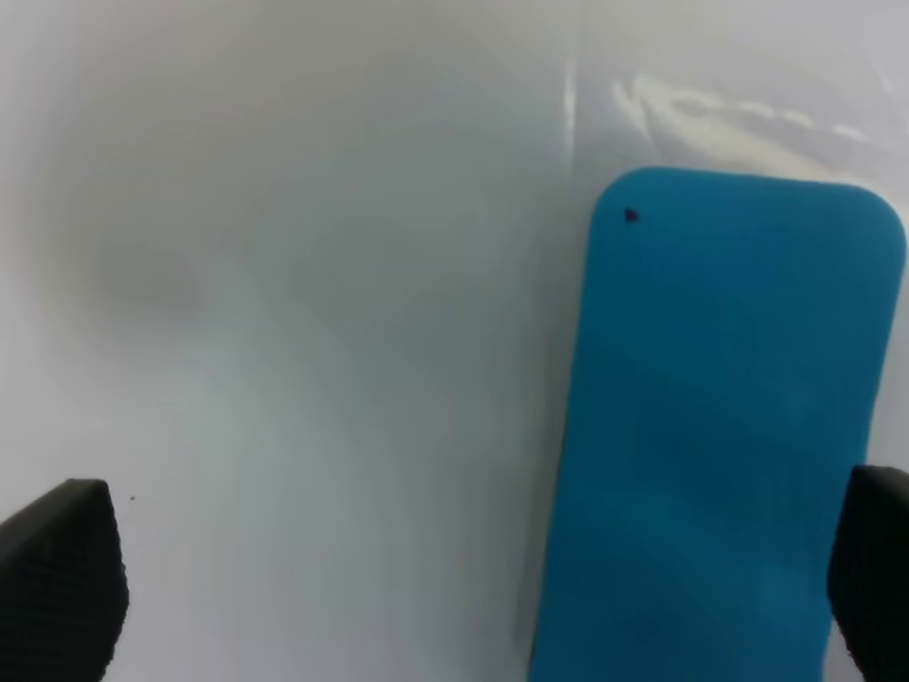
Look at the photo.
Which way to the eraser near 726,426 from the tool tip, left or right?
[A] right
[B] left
[A]
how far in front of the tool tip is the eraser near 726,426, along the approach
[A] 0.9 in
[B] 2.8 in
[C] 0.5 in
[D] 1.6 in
[A]
